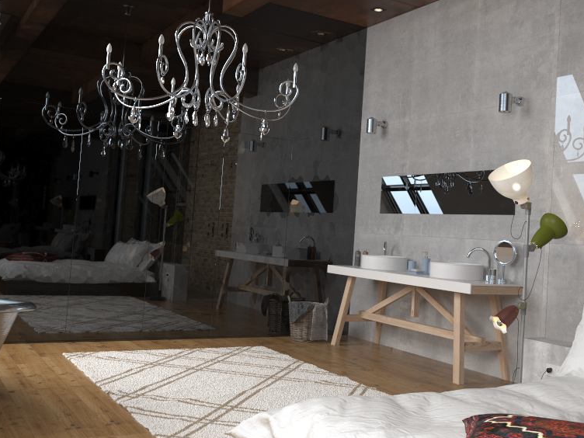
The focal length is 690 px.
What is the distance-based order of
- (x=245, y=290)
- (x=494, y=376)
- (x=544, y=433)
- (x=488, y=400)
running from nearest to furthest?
(x=544, y=433) < (x=488, y=400) < (x=494, y=376) < (x=245, y=290)

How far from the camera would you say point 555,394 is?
305 centimetres

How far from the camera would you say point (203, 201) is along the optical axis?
6.61m

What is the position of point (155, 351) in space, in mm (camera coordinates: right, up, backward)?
(-1120, -1091, -5797)

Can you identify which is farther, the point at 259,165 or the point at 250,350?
the point at 259,165

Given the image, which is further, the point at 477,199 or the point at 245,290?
the point at 245,290

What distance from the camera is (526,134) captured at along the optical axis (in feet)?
17.7

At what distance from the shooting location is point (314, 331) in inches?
264

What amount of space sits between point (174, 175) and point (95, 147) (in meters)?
0.75

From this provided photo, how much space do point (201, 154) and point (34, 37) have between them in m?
1.74

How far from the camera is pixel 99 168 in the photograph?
6141mm

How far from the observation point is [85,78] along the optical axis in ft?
19.9

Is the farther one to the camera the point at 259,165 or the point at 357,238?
the point at 357,238

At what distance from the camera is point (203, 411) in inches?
157

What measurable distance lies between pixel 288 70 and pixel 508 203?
2736 millimetres

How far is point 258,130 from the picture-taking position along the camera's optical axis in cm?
688

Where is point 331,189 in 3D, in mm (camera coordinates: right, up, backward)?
(418, 310, -7297)

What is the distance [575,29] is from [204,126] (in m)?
3.54

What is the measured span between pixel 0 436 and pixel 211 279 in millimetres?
3346

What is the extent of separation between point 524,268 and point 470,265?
137 cm

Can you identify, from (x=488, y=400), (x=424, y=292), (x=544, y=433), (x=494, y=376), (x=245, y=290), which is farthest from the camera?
(x=245, y=290)

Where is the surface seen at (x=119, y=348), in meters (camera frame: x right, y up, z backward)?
(-1.44, -1.08, -5.90)

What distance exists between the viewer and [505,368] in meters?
5.41
